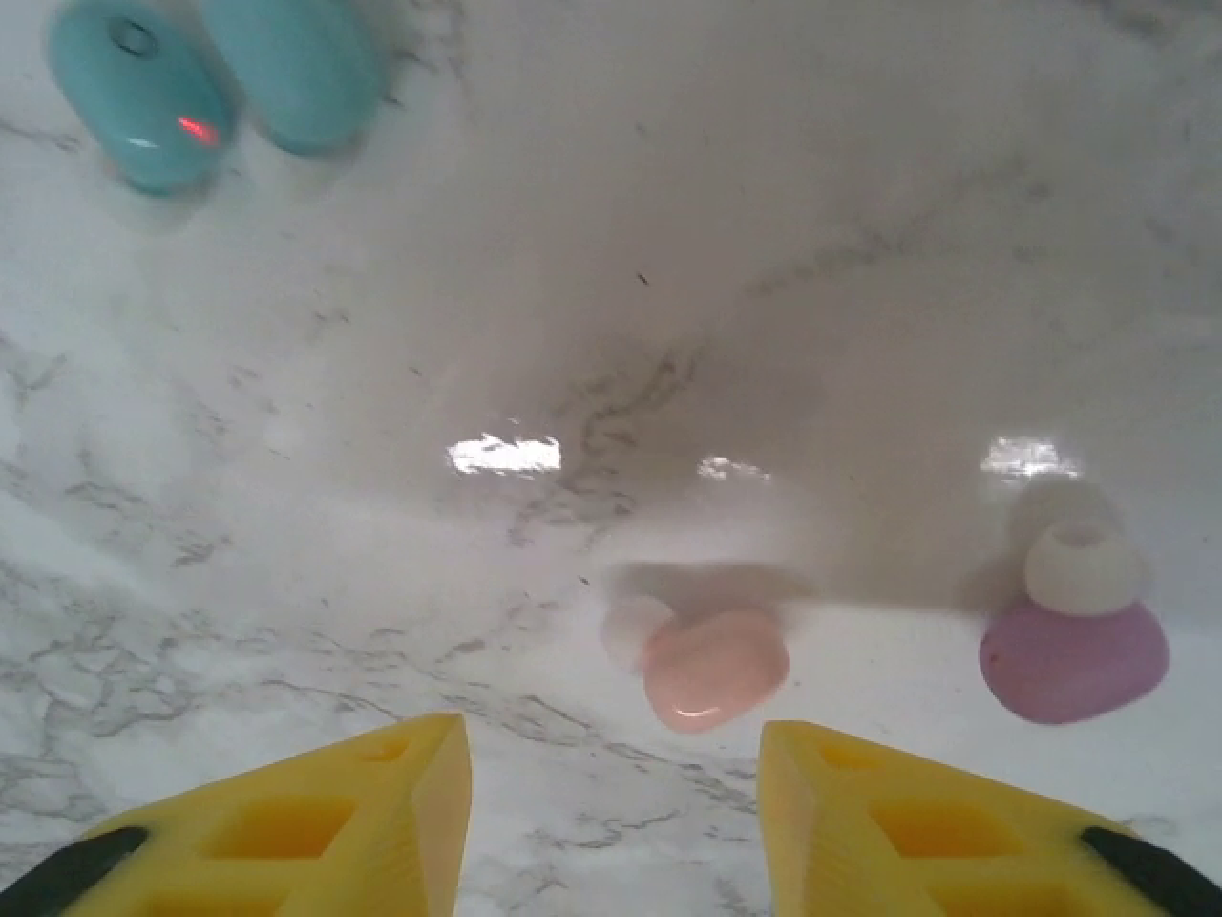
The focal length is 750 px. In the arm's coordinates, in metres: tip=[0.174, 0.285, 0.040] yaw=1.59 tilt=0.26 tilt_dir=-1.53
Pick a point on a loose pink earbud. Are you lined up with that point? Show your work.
Loose pink earbud: at (713, 669)
Where the gripper would land: (666, 608)
Offset right in the picture ~ 0.009 m
Offset up in the picture ~ -0.005 m
Picture right, in the arm's axes = (cos(yaw), sin(yaw)) = (cos(1.59), sin(1.59)) = (-0.019, 1.000)
Picture up, in the arm's axes = (-sin(yaw), cos(yaw)) = (-1.000, -0.019)
Move = offset right * picture right + offset up * picture up = 0.009 * (-0.019, 1.000) + (-0.005) * (-1.000, -0.019) = (0.005, 0.009) m
Goal = tip + move = (0.174, 0.285) + (0.005, 0.009) = (0.179, 0.294) m
Length of the move = sqrt(0.005**2 + 0.009**2) = 0.010 m
Lined up (within 0.02 m)? 0.010 < 0.02, so yes
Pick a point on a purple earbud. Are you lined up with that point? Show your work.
Purple earbud: at (1074, 646)
Where the gripper would land: (666, 608)
Offset right in the picture ~ 0.053 m
Offset up in the picture ~ 0.011 m (measured in the arm's xy plane; from this camera angle, the point appears below the landing spot)
Picture right, in the arm's axes = (cos(yaw), sin(yaw)) = (cos(1.59), sin(1.59)) = (-0.019, 1.000)
Picture up, in the arm's axes = (-sin(yaw), cos(yaw)) = (-1.000, -0.019)
Move = offset right * picture right + offset up * picture up = 0.053 * (-0.019, 1.000) + 0.011 * (-1.000, -0.019) = (-0.012, 0.053) m
Goal = tip + move = (0.174, 0.285) + (-0.012, 0.053) = (0.162, 0.338) m
Length of the move = sqrt((-0.012)**2 + 0.053**2) = 0.054 m
Lined up (within 0.02 m)? 0.054 >= 0.02, so no
